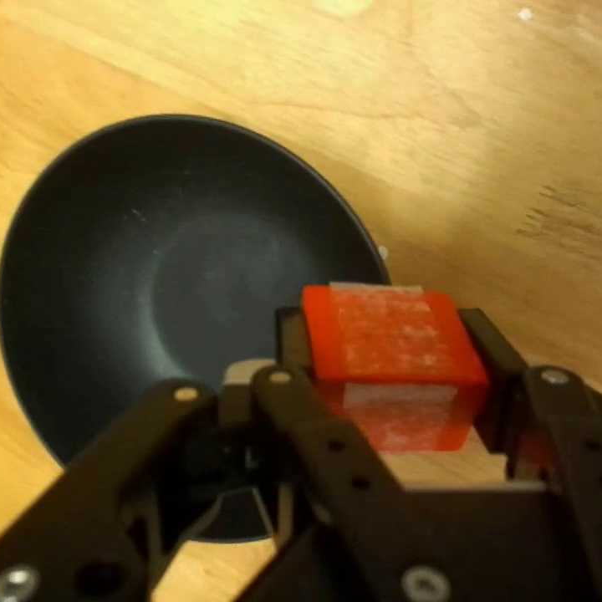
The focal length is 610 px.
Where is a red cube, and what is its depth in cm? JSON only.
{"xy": [380, 334], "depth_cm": 15.1}
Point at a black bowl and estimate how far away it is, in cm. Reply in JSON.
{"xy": [89, 252], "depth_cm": 28.9}
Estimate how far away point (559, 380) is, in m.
0.125
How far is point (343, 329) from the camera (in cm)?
15.1
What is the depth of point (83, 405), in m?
0.291
